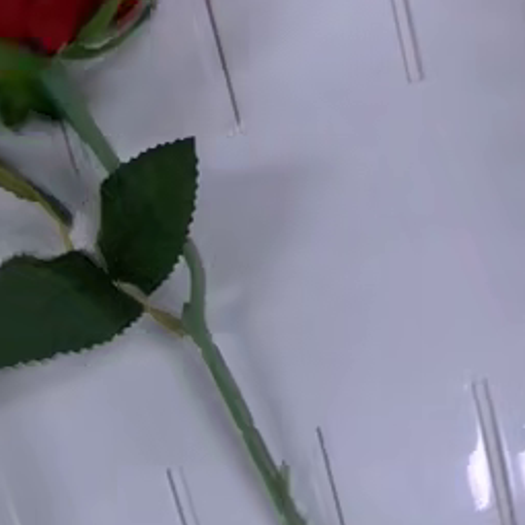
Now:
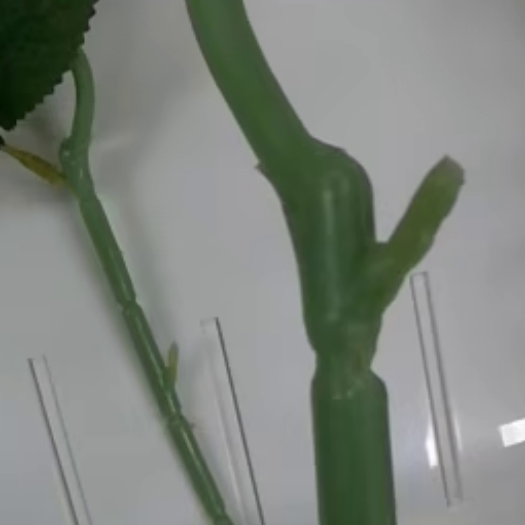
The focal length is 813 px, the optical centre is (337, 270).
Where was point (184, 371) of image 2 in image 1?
[292, 471]
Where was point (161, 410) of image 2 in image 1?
[276, 505]
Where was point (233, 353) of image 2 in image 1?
[331, 453]
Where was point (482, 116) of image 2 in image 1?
out of view
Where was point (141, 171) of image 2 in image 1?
[253, 314]
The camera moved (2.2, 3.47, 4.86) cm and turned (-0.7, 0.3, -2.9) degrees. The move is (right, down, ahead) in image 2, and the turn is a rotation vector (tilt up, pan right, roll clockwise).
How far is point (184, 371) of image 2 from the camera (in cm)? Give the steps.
Same point in image 1: (292, 471)
Lens distortion: small
With the camera's turn undone = (292, 471) rotated by (0.7, -0.3, 2.9) degrees = (278, 458)
Disparity in x = 278 - 184 = 94 px
Pixels from centre = 278 - 337 = -59 px
Depth = (focal length * move right - pixels from centre * move ahead) / disparity = (813 * 2.2 - (-59) * 4.86) / 94 = (1788.6 - (-286.74)) / 94 = 2075.34 / 94 = 22.1 cm
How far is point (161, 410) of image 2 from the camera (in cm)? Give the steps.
Same point in image 1: (276, 505)
Lens distortion: small
With the camera's turn undone = (276, 505) rotated by (0.7, -0.3, 2.9) degrees = (260, 491)
Disparity in x = 260 - 161 = 99 px
Pixels from centre = 260 - 337 = -77 px
Depth = (focal length * move right - pixels from centre * move ahead) / disparity = (813 * 2.2 - (-77) * 4.86) / 99 = (1788.6 - (-374.22)) / 99 = 2162.82 / 99 = 21.8 cm
